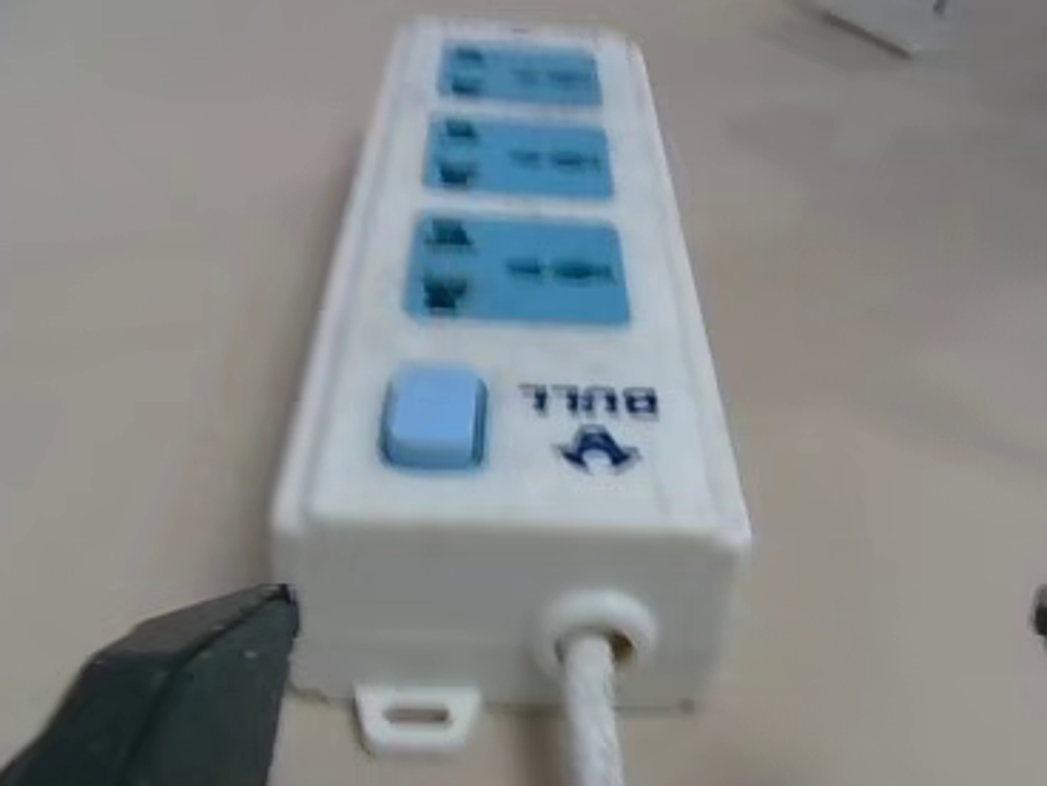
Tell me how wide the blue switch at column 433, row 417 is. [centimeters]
roughly 1.2 cm
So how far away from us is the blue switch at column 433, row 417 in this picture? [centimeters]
roughly 13.8 cm
